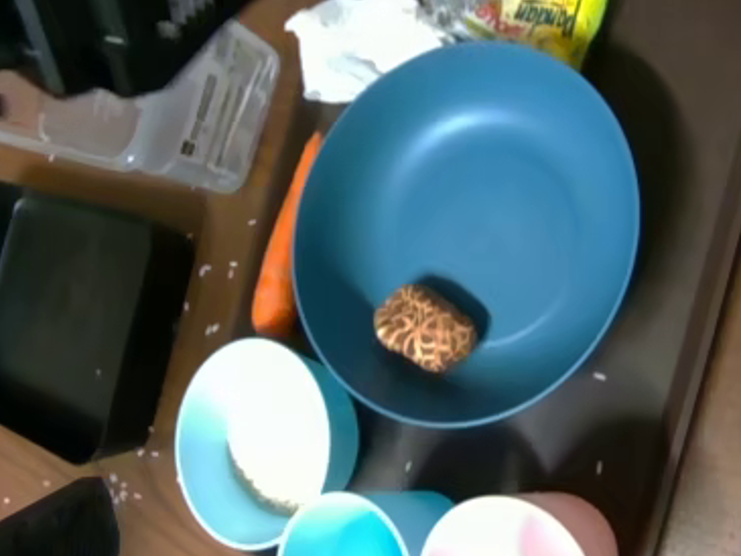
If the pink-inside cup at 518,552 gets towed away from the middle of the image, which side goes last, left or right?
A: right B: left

B

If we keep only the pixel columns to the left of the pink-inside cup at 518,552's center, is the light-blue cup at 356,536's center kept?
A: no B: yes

B

